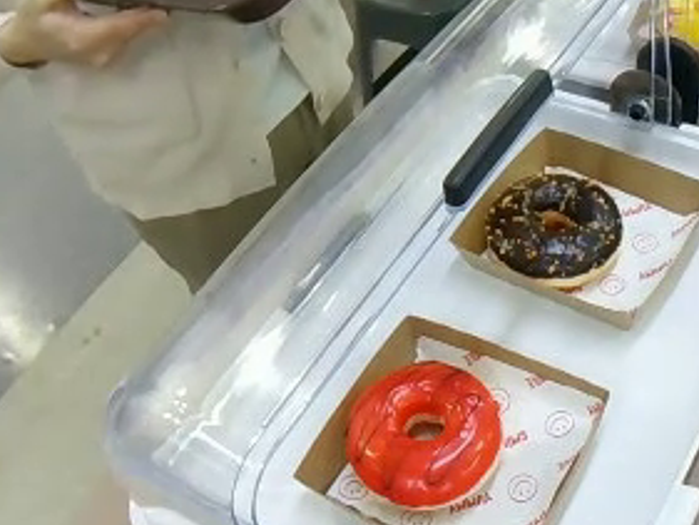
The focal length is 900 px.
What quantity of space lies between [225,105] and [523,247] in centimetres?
34.4

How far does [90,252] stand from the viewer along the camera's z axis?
1919 mm

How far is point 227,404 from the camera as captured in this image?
0.41 meters

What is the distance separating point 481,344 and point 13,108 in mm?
2147

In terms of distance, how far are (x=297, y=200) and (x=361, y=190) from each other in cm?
3.6

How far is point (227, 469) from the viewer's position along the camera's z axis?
1.276ft

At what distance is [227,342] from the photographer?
42.6 centimetres

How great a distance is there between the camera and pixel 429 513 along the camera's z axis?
0.49 metres

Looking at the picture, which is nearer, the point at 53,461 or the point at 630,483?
the point at 630,483

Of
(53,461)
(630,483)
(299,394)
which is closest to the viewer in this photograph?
(299,394)

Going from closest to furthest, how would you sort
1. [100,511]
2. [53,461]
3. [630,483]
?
1. [630,483]
2. [100,511]
3. [53,461]

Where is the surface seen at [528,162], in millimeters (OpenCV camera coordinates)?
(128, -72, 640)

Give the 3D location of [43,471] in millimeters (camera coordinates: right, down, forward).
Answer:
(-568, 370, 1561)

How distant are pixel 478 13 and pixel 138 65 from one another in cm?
33.9

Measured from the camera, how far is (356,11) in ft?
6.01

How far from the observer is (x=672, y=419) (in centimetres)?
50.0

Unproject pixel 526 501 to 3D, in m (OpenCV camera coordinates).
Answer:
(0.097, 0.134, 0.487)

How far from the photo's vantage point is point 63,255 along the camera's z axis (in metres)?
1.93

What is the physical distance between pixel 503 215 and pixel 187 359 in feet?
0.86

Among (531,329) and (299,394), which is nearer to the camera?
(299,394)

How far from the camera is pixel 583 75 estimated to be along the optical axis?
69.7cm

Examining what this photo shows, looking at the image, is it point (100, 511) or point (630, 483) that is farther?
point (100, 511)
